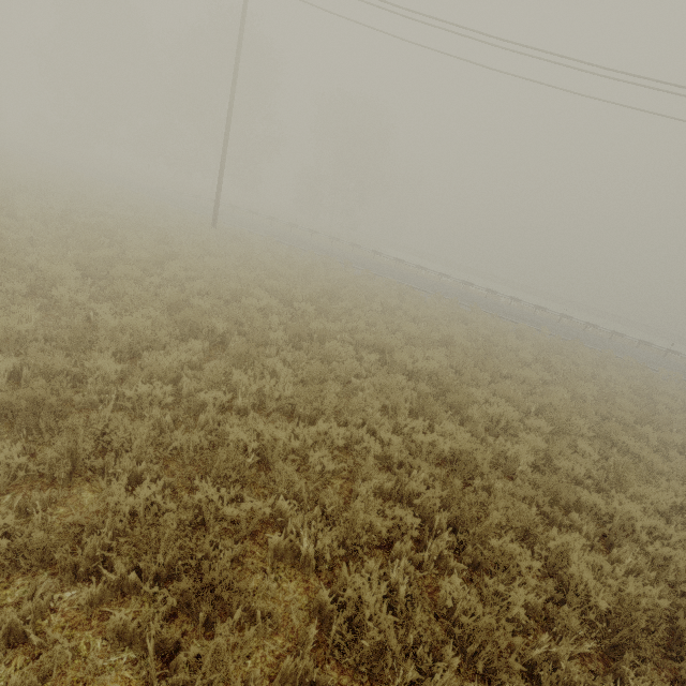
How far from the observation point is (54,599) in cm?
279

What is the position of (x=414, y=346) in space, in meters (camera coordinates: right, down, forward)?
(2.30, 0.12, 11.05)

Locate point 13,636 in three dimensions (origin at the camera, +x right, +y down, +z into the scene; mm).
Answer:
(-2393, 2128, 2490)

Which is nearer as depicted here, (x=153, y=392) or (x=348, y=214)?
(x=153, y=392)

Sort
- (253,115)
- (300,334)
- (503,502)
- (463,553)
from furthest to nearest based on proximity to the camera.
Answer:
(253,115), (300,334), (503,502), (463,553)

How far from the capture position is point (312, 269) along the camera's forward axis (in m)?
16.7

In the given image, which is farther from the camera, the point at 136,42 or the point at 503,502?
the point at 136,42

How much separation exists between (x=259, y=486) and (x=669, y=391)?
18.4 metres

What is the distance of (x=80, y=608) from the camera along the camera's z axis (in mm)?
2771

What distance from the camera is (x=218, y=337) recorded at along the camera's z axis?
750cm

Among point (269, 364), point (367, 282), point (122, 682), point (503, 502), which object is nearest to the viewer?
point (122, 682)

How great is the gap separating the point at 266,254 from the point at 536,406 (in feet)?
44.3

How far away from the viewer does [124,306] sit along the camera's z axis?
728 centimetres

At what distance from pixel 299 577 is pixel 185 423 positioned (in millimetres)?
2634

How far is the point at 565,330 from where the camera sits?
2333cm

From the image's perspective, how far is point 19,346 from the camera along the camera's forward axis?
18.3 ft

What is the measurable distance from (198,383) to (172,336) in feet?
4.78

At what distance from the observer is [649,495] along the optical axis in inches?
236

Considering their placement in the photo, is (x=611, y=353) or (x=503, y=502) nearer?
(x=503, y=502)

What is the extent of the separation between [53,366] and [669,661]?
7693 mm

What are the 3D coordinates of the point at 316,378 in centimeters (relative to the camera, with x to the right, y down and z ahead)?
(-52, 71, 677)
